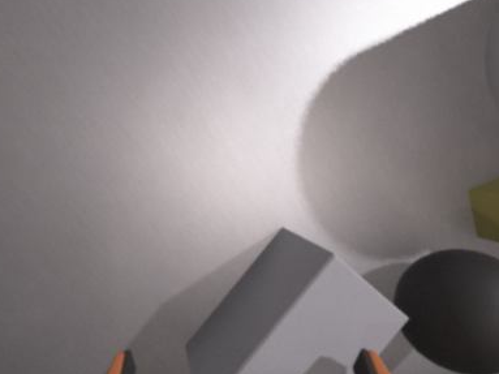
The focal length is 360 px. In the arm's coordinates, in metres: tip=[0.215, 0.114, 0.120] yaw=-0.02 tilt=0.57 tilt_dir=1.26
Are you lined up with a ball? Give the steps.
Ball: at (469, 312)
Where the gripper would land: (218, 302)
Offset right in the image ≈ 0.093 m
Offset up in the image ≈ 0.008 m, ignoring height (the point only appears below the landing spot because of the viewpoint)
Image right, in the arm's axes = (cos(yaw), sin(yaw)) = (cos(-0.02), sin(-0.02)) = (1.000, -0.020)
Image up, in the arm's axes = (-sin(yaw), cos(yaw)) = (0.020, 1.000)
Move = offset right × image right + offset up × image up = 0.093 × (1.000, -0.020) + 0.008 × (0.020, 1.000) = (0.093, 0.006) m
Target = tip + move = (0.215, 0.114) + (0.093, 0.006) = (0.308, 0.120) m
Length of the move = √(0.093² + 0.006²) = 0.093 m
Lined up (within 0.02 m)? 0.093 ≥ 0.02, so no
